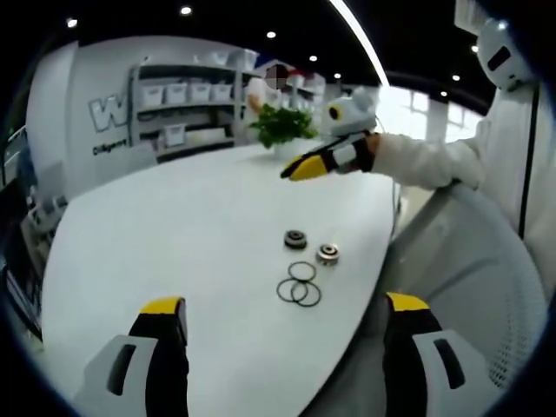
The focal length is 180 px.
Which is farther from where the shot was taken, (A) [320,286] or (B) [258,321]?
(A) [320,286]

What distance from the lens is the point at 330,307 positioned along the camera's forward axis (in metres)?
0.22

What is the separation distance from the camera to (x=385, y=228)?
15.74 inches

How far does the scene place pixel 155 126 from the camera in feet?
6.36

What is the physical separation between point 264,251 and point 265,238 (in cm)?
3.9

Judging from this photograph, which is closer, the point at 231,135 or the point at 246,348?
the point at 246,348

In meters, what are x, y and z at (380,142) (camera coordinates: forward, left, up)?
(0.262, -0.165, 0.117)

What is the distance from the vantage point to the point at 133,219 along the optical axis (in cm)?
38.1

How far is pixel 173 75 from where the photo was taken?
166.3 centimetres

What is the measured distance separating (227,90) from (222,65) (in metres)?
0.39

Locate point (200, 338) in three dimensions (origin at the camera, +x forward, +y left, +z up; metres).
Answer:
(0.168, 0.097, -0.150)

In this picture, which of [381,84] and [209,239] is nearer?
[209,239]

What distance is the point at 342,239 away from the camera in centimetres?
36.2

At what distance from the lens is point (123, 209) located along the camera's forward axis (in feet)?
1.39

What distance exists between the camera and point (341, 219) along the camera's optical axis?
435 millimetres

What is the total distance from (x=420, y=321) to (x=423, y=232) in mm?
289

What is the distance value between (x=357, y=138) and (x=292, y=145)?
719mm

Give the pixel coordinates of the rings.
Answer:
[298, 287]
